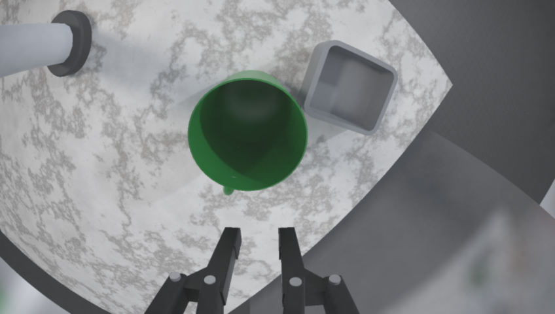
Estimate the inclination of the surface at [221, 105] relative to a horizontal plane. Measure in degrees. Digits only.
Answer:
0
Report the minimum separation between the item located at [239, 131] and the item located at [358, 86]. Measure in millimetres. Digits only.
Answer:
11
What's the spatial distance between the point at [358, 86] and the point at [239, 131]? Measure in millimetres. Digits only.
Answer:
150
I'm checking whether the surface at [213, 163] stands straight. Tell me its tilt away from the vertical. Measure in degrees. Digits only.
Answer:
0
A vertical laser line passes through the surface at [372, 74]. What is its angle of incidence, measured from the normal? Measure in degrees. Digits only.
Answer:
0
